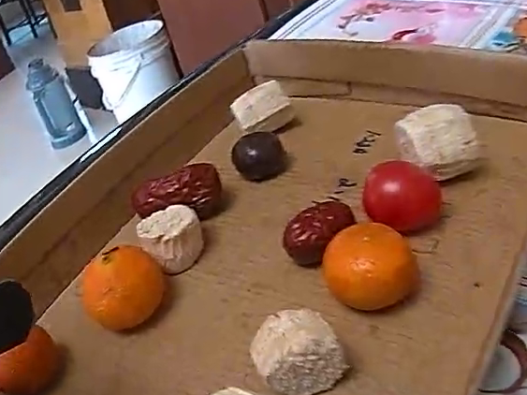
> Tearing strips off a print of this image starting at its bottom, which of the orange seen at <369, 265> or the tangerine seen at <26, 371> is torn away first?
The tangerine.
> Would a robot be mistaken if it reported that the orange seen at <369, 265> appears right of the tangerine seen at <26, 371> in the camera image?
No.
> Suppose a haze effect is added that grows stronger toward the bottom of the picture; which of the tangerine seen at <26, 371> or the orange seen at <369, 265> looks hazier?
The tangerine.
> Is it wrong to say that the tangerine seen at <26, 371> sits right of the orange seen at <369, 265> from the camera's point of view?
Yes.
